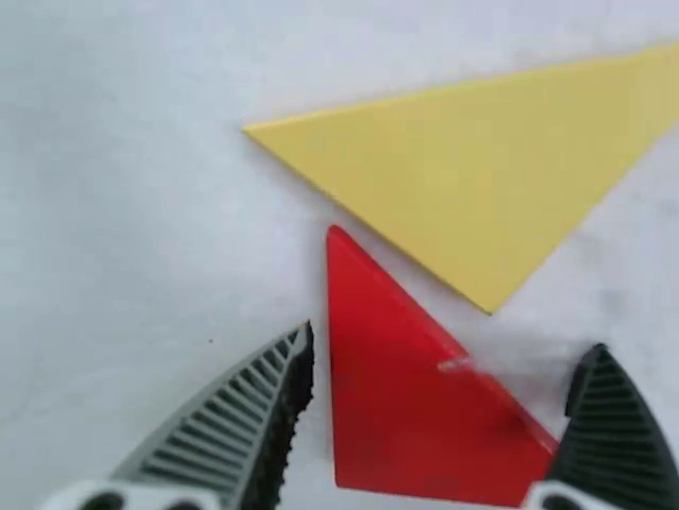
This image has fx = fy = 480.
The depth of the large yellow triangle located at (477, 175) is 0.098 m.
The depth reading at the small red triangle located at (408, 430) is 0.119 m.
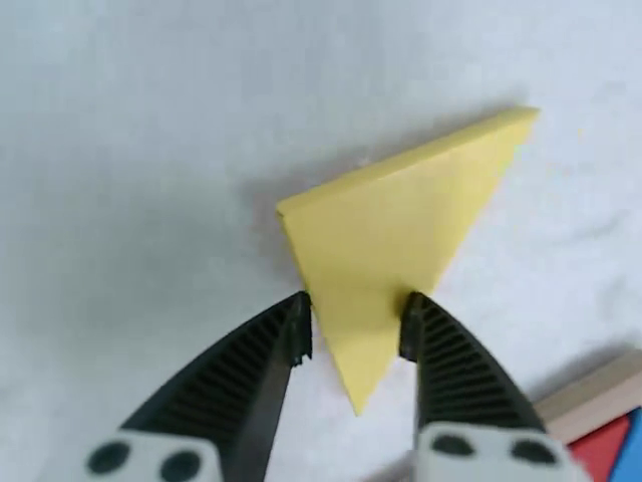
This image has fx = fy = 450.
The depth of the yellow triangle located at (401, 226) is 0.123 m.
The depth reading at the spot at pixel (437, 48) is 0.118 m.
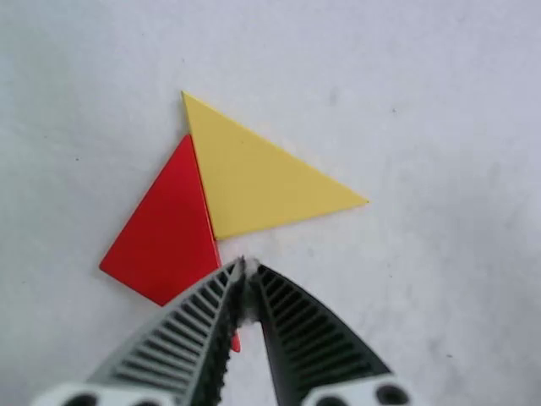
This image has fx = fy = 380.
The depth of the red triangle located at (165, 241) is 0.159 m.
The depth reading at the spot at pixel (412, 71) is 0.162 m.
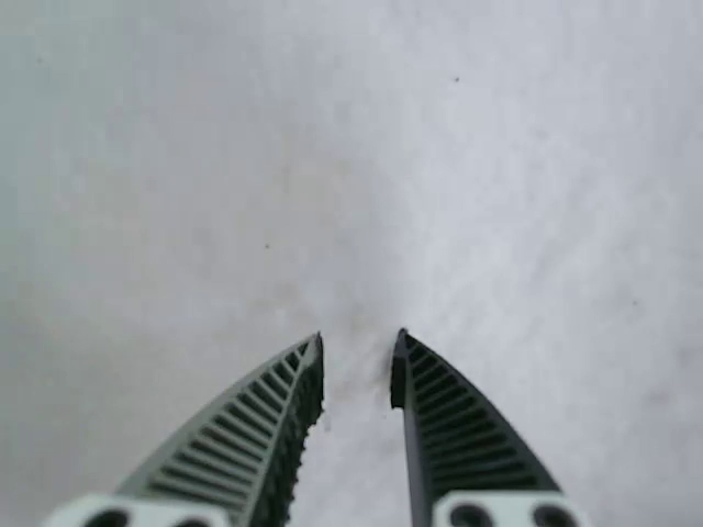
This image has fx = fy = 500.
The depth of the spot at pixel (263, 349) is 0.130 m.
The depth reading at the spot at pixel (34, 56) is 0.115 m.
